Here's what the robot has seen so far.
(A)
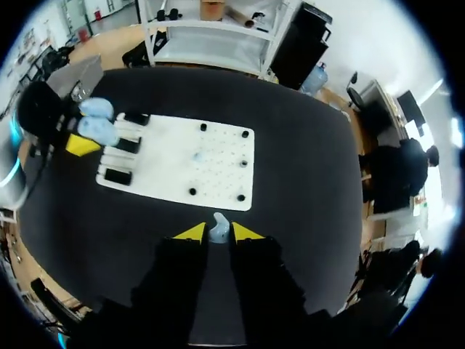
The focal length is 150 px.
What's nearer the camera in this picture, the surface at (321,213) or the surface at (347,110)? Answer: The surface at (321,213).
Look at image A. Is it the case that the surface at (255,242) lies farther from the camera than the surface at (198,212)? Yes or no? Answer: No.
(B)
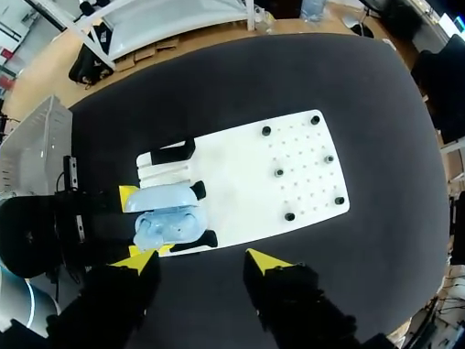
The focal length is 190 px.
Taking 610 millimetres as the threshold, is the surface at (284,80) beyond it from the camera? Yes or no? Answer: No.
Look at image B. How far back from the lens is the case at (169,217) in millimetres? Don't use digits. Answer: One hundred nineteen millimetres.
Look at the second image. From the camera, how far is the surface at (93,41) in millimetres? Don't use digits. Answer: Eight hundred eighty-four millimetres.
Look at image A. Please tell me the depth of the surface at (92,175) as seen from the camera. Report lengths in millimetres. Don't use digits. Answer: Two hundred twenty-seven millimetres.
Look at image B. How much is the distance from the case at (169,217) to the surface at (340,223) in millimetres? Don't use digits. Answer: Two hundred forty-five millimetres.
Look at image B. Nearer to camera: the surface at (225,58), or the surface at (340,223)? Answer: The surface at (340,223).
